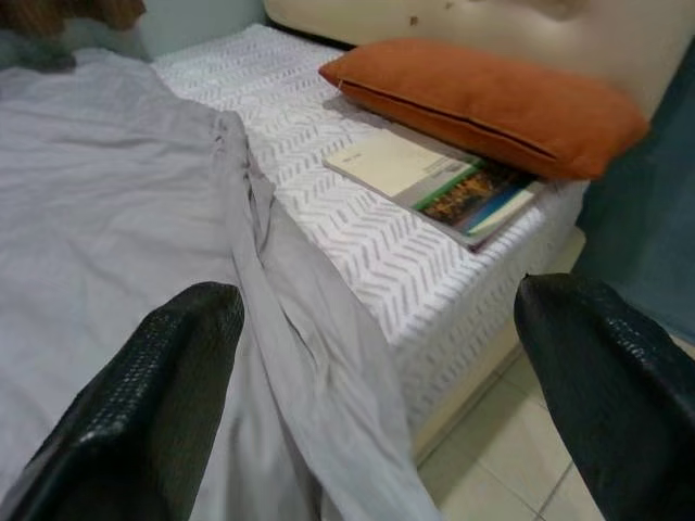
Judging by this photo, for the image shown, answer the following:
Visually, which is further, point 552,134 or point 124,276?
point 552,134

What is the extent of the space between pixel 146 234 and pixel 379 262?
0.28m

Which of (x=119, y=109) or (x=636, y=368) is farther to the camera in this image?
(x=119, y=109)

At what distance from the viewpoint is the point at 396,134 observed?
0.74m

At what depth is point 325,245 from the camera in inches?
21.15

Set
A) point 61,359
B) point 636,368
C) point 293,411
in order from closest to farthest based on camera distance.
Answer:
point 636,368 → point 293,411 → point 61,359

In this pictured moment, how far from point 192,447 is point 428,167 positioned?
62.9 cm

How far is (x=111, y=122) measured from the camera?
73.7 cm

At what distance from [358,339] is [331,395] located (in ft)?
0.24

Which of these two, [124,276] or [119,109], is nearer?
[124,276]

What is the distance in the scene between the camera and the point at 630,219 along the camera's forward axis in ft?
2.80

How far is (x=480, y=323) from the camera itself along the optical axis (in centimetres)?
58.2

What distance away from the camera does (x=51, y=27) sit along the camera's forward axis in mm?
815

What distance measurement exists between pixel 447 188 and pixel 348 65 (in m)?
0.30

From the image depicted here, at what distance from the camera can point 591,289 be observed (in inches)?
3.19

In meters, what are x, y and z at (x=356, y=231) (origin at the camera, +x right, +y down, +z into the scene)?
(0.009, -0.035, 0.557)

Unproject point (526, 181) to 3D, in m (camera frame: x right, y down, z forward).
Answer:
(0.257, -0.113, 0.631)

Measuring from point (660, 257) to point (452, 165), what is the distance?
510mm

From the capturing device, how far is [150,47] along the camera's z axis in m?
1.01

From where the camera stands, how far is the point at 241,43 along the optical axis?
42.32 inches

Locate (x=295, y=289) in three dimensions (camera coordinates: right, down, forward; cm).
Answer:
(-5.2, 2.9, 41.9)

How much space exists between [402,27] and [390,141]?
32.6 cm

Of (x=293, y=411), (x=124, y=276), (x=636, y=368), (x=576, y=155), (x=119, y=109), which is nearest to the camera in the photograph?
(x=636, y=368)
